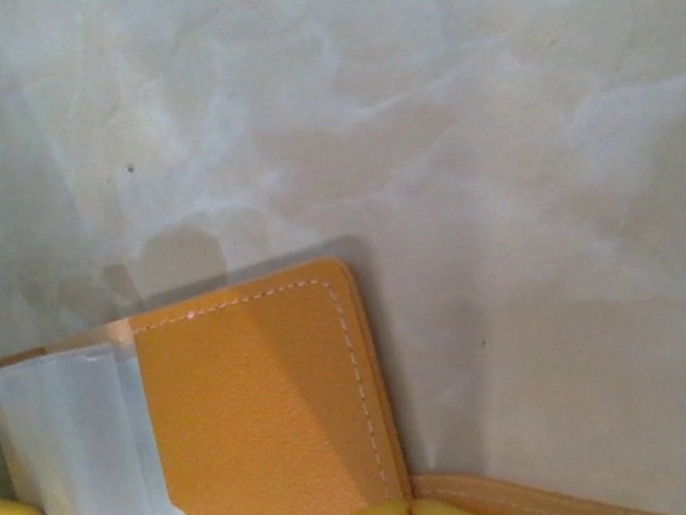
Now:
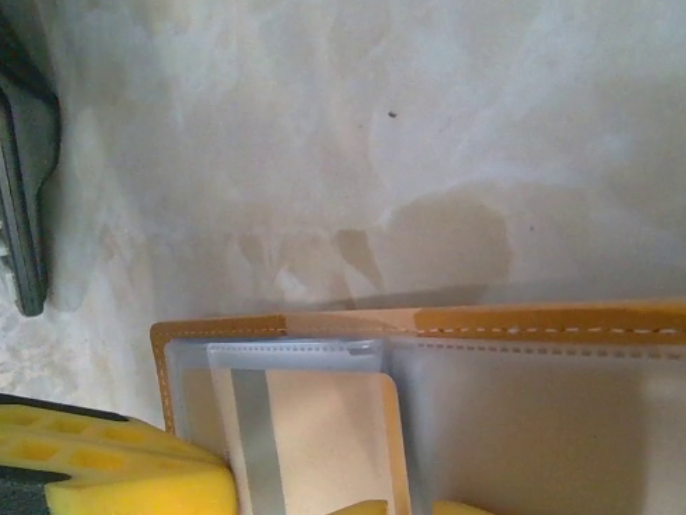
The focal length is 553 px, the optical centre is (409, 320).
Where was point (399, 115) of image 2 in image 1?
[135, 169]
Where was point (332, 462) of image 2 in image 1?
[118, 461]
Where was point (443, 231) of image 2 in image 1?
[179, 254]
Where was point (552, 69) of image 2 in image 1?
[228, 129]
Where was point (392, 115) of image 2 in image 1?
[130, 170]
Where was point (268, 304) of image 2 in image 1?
[54, 342]
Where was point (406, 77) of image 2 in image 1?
[136, 140]
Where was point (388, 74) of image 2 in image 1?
[123, 139]
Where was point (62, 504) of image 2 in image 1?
out of view
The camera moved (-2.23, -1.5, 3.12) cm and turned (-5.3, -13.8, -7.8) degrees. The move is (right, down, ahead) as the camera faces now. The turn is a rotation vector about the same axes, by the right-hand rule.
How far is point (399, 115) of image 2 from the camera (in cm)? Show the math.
In image 1: (135, 169)
Lens distortion: small
Corrected for the turn = (135, 169) rotated by (5.3, 13.8, 7.8) degrees = (304, 101)
Disparity in x = 304 − 399 = -95 px
Pixels from centre = 304 − 409 = -105 px
Depth = (focal length × move right − pixels from centre × move ahead) / disparity = (553 × (-2.23) − (-105) × 3.12) / (-95) = (-1233.19 − (-327.6)) / (-95) = -905.59 / (-95) = 9.5 cm
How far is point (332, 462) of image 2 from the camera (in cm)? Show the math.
In image 1: (118, 461)
Lens distortion: small
Corrected for the turn = (118, 461) rotated by (5.3, 13.8, 7.8) degrees = (263, 370)
Disparity in y = 370 − 462 = -92 px
Pixels from centre = 370 − 320 = 50 px
Depth = (focal length × move down − pixels from centre × move ahead) / disparity = (553 × (-1.5) − 50 × 3.12) / (-92) = (-829.5 − 156) / (-92) = -985.5 / (-92) = 10.7 cm
